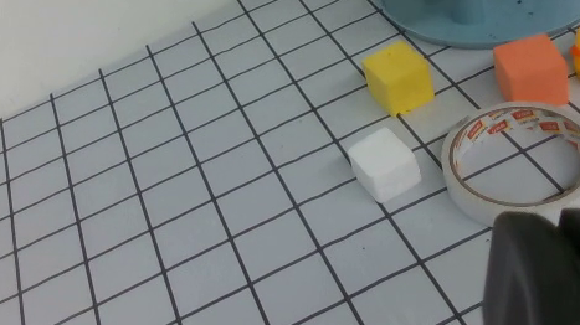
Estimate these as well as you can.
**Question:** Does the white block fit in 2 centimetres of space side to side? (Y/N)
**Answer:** N

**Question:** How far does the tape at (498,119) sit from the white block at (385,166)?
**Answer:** ~8.7 centimetres

